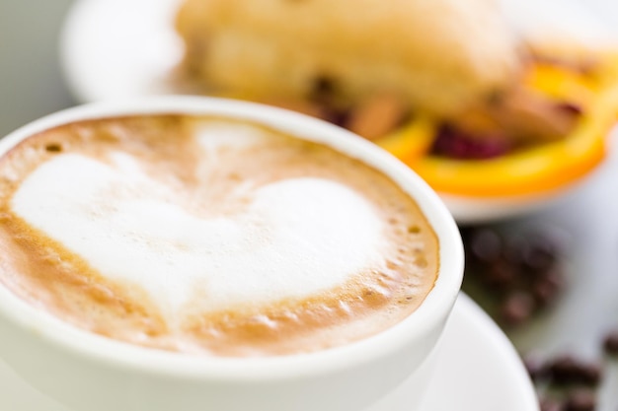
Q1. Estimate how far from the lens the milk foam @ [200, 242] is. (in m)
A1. 0.235

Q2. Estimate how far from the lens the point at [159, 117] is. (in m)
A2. 0.271

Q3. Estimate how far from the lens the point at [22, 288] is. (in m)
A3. 0.222

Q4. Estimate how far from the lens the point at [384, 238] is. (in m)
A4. 0.247

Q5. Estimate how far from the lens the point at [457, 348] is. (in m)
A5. 0.275

